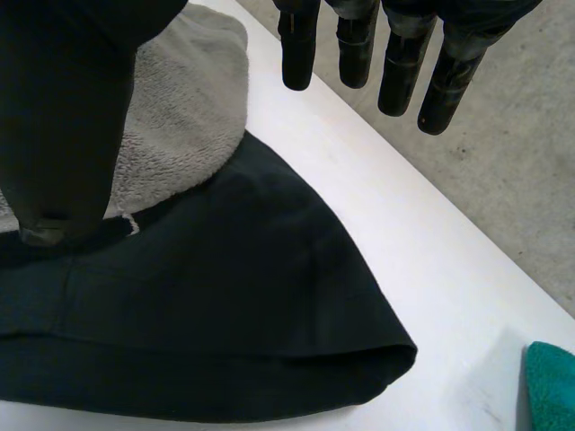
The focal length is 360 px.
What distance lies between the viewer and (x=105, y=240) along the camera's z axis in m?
0.201

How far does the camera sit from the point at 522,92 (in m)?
0.542

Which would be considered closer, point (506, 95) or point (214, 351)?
point (214, 351)

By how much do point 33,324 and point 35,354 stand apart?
1.4cm

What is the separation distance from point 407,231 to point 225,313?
0.301 m

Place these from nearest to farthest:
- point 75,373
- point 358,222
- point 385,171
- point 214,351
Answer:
point 75,373 < point 214,351 < point 358,222 < point 385,171

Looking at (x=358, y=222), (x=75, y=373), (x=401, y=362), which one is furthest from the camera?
(x=358, y=222)

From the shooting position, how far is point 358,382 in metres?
0.226

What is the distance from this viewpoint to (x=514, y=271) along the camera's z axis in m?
0.564

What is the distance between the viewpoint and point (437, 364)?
0.961 feet

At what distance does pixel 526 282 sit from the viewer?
55.9 centimetres

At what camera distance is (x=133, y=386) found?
162mm

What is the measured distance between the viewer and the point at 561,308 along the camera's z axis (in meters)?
0.566

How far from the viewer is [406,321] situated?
1.023 ft

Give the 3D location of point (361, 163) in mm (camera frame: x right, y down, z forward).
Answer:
(112, -70, 512)

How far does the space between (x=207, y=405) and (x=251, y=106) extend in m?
0.351

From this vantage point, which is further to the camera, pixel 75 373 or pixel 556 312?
pixel 556 312

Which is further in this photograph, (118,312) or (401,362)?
(401,362)

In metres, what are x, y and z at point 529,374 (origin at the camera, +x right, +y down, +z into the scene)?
(0.230, 0.152, 0.329)

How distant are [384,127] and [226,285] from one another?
553 mm

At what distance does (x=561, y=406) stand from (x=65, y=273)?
359 millimetres

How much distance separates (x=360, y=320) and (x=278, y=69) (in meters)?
0.492

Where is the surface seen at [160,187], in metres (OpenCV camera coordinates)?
(-0.083, -0.017, 0.236)
